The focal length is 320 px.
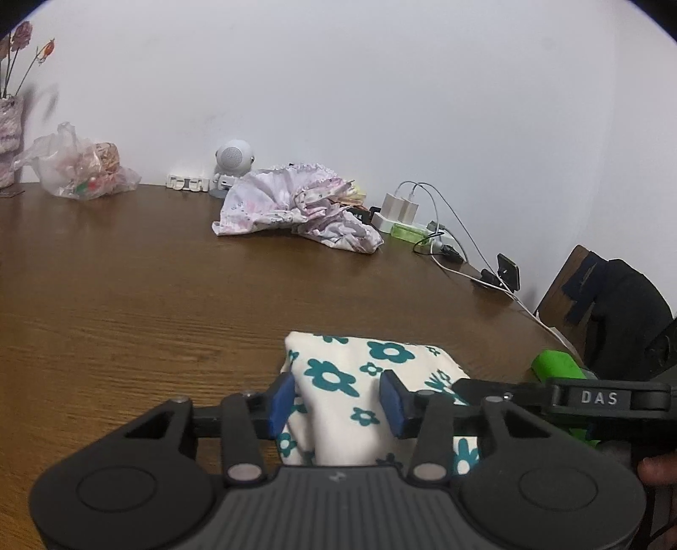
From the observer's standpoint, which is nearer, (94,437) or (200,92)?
(94,437)

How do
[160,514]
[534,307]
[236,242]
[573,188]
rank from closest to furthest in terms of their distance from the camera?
[160,514]
[236,242]
[573,188]
[534,307]

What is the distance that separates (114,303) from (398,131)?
2.403ft

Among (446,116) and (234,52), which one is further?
(446,116)

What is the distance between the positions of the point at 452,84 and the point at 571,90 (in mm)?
535

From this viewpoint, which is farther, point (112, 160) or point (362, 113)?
point (362, 113)

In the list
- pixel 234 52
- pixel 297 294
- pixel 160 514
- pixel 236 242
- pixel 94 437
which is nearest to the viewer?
pixel 160 514

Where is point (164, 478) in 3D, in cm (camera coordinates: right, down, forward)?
(-3.6, 3.6, 5.0)

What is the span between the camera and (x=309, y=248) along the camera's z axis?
0.49 metres

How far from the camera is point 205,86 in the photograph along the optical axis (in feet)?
1.76

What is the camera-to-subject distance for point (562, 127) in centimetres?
75.7

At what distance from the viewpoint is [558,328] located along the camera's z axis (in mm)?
780

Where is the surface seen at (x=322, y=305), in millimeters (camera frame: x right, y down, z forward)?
(-21, 0, 345)

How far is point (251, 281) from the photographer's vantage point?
344 millimetres

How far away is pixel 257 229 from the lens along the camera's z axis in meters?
0.46

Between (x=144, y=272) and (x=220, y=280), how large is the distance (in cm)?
8.9

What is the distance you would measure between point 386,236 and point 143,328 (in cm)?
56.2

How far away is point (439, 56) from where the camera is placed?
59.8 centimetres

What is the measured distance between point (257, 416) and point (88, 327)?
0.21 metres

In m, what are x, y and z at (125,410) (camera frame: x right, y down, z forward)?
(-0.136, 0.066, 0.157)

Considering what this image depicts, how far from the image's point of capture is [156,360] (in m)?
0.20

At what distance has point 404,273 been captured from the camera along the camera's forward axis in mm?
513

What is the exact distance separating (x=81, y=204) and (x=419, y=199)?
0.80m
